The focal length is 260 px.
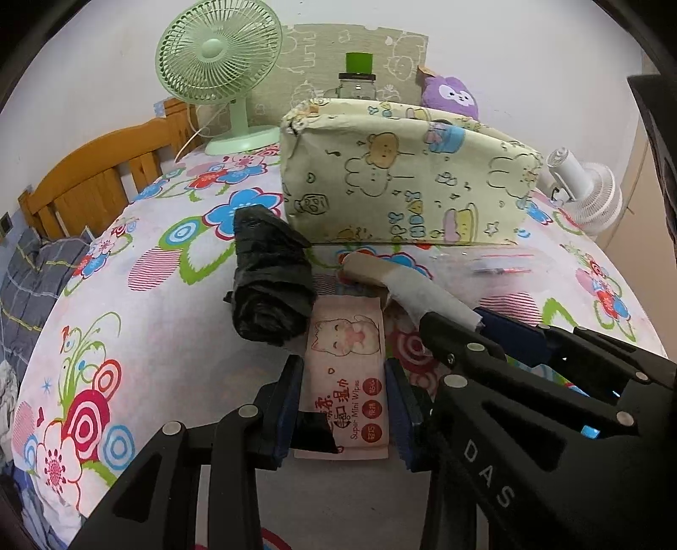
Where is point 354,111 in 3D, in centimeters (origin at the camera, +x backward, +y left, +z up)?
(-23.2, -1.4, 20.0)

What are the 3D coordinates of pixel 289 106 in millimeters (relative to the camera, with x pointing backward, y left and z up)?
(-489, 123, 447)

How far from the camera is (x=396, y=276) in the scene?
146 mm

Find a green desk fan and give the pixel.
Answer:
(218, 55)

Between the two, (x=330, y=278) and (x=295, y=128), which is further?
(x=330, y=278)

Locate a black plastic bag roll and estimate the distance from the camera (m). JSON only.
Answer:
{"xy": [268, 292], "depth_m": 0.114}

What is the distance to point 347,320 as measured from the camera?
0.138 metres

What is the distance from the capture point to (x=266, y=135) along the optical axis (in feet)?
1.366

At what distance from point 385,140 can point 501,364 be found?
0.433 feet

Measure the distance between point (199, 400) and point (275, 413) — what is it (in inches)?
2.55

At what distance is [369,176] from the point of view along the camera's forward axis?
0.151m

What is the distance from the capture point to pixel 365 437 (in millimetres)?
98

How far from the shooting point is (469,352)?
0.272 feet

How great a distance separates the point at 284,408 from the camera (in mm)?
80

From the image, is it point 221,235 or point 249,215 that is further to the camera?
point 221,235

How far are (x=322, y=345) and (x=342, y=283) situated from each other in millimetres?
57

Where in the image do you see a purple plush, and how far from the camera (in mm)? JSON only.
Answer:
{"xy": [450, 94], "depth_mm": 406}

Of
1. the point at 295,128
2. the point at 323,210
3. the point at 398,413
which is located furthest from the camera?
the point at 323,210

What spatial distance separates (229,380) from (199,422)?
2.8 cm

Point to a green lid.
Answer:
(359, 63)

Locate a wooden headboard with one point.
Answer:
[97,177]

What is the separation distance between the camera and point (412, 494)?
8.6cm
